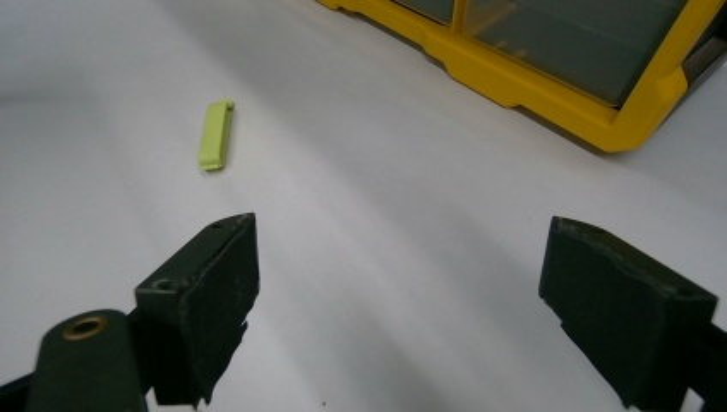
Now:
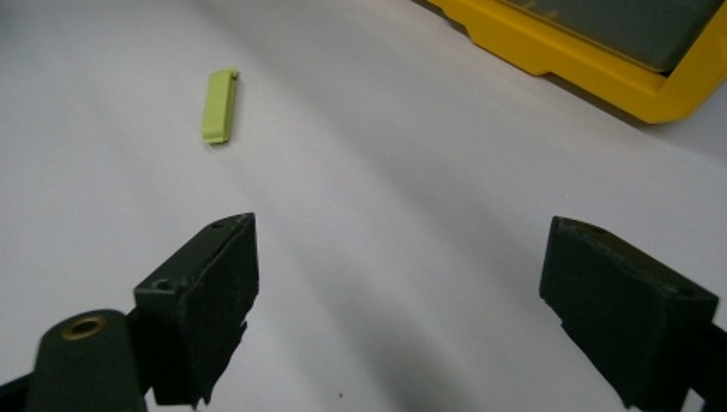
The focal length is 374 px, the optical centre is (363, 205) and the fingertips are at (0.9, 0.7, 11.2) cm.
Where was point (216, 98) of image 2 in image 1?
[213, 128]
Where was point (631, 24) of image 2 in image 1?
[586, 64]
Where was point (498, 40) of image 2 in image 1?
[472, 75]
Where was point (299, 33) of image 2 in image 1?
[291, 67]
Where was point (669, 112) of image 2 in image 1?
[623, 142]
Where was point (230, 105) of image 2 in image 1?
[226, 134]
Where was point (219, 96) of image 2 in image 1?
[215, 126]
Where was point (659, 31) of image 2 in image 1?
[609, 71]
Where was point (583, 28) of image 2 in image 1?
[547, 66]
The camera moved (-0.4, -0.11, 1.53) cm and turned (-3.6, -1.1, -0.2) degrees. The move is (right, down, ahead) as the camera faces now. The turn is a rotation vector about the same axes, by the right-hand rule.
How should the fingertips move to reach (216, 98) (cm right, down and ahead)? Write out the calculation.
In image 1: (213, 128)
Lens distortion: small
Without the rotation = (213, 128) rotated by (3.6, 1.1, 0.2) degrees = (219, 103)
Disparity in y = 103 − 98 = 5 px, too small to triangulate
Depth ≈ 22.4 cm
Right of the camera = (x − centre x) × depth / focal length = (216 − 363) × 22.4 / 374 = -8.8 cm
Down from the camera = (y − centre y) × depth / focal length = (98 − 205) × 22.4 / 374 = -6.4 cm
From the fingertips = (right, down, depth) − fingertips = (-8.8, -6.4, 22.4) − (0.9, 0.7, 11.2) = (-9.7, -7.1, 11.2) cm
Is that point where the fingertips would close? no
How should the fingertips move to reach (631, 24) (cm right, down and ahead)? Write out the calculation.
In image 1: (586, 64)
Lens distortion: small
Without the rotation = (586, 64) rotated by (3.6, 1.1, 0.2) degrees = (602, 35)
Disparity in x = 602 − 631 = -29 px
Pixels from centre = 602 − 363 = 239 px
Depth = (focal length × move right − pixels from centre × move ahead) / disparity = (374 × (-0.4) − 239 × 1.53) / (-29) = (-149.6 − 365.67) / (-29) = -515.27 / (-29) = 17.8 cm
Right of the camera ≈ 12.9 cm
Down from the camera ≈ -8.7 cm
From the fingertips = (right, down, depth) − fingertips = (12.9, -8.7, 17.8) − (0.9, 0.7, 11.2) = (12.0, -9.4, 6.6) cm
Is that point where the fingertips would close? no
